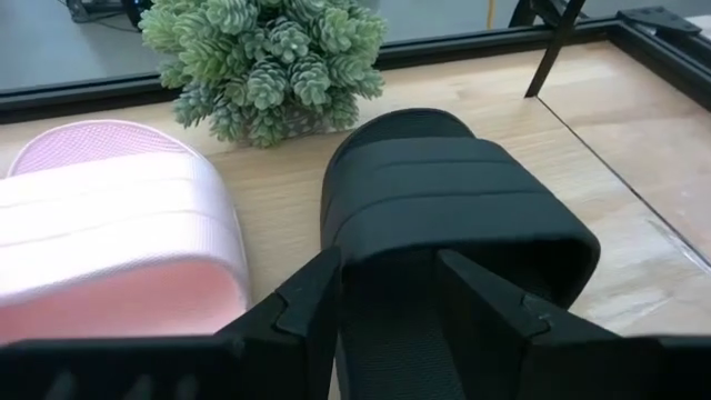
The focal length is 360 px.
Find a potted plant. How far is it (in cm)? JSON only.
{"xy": [270, 66], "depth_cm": 18.6}
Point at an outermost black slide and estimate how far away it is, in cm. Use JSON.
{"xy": [430, 192], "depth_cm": 13.3}
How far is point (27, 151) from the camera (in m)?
0.174
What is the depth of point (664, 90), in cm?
35.4
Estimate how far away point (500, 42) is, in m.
0.374
